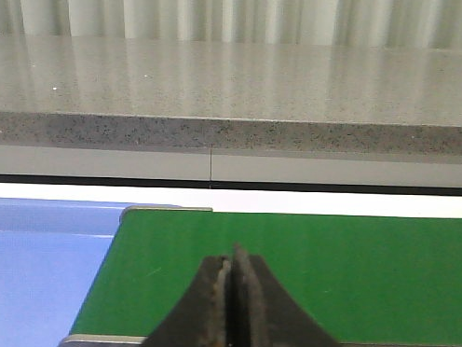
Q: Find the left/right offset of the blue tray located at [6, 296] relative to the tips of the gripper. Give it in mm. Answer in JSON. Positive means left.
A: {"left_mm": 181}
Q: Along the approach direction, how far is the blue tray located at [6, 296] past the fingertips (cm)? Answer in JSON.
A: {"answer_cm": 23.3}
